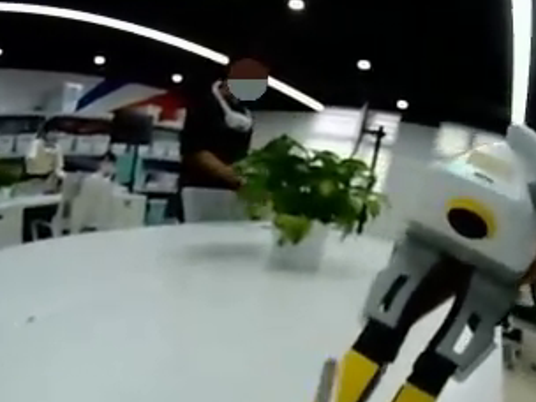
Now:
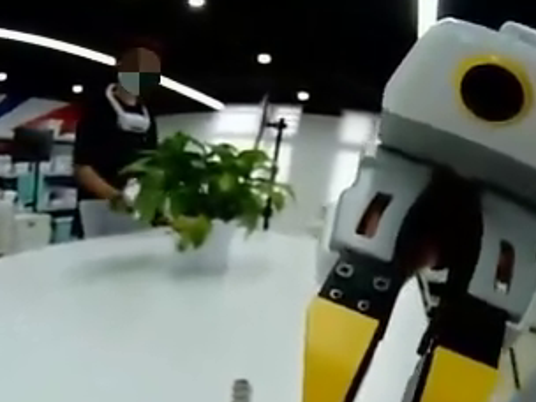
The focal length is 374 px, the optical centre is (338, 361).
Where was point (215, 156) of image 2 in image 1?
[318, 161]
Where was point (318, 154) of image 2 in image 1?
[414, 163]
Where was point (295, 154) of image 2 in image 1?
[392, 161]
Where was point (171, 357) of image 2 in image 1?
[267, 337]
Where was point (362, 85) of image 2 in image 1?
[459, 100]
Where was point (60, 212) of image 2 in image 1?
[156, 194]
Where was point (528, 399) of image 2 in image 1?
out of view
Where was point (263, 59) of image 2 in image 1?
[363, 65]
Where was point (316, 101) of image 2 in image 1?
[414, 111]
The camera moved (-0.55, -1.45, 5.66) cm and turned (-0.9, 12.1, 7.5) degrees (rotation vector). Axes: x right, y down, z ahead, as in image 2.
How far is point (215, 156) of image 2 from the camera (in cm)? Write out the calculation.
In image 1: (318, 161)
Lens distortion: too large to triangulate
Depth: about 70.8 cm
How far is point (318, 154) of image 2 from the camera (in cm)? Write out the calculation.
In image 1: (414, 163)
Lens distortion: too large to triangulate
Depth: about 426.5 cm
